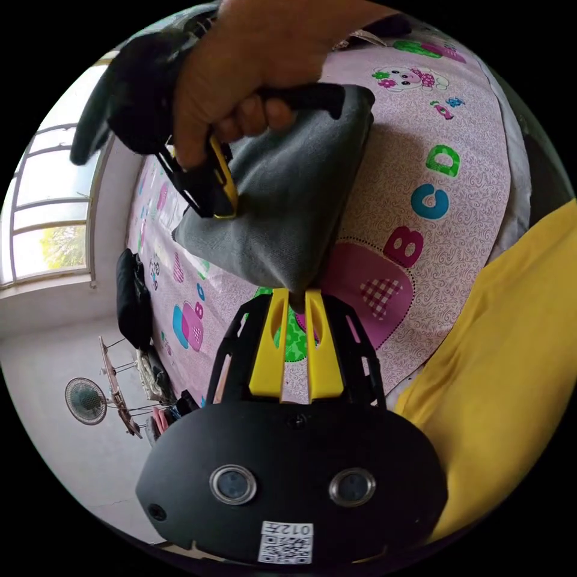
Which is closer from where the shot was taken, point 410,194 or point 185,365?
point 410,194

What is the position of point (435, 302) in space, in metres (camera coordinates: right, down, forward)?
(0.185, 0.012, 0.168)

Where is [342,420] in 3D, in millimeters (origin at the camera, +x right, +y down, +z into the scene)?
(18, 44, 47)

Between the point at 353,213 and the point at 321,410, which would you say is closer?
the point at 321,410

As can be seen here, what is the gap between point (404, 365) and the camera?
7.67 inches

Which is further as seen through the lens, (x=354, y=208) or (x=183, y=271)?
(x=183, y=271)

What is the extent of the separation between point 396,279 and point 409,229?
0.07m

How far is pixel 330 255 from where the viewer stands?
235 millimetres

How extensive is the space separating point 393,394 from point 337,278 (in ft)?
0.67

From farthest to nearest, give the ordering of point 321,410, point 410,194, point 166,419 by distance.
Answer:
point 166,419, point 410,194, point 321,410

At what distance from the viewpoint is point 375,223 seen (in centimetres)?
20.2

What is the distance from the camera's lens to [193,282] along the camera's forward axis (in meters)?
0.45

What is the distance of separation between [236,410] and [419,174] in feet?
1.00

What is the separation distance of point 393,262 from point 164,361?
1205 mm

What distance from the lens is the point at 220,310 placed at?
0.37m

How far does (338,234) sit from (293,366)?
0.752 feet

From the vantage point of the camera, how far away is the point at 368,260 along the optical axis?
0.21 meters

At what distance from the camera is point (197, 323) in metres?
0.48

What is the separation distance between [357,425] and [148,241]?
119.3 cm

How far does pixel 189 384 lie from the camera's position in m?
0.64

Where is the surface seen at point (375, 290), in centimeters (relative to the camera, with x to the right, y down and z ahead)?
(11.4, -0.5, 21.0)

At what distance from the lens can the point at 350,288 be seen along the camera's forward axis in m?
0.23

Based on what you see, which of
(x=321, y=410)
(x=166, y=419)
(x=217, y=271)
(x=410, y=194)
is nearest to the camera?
(x=321, y=410)
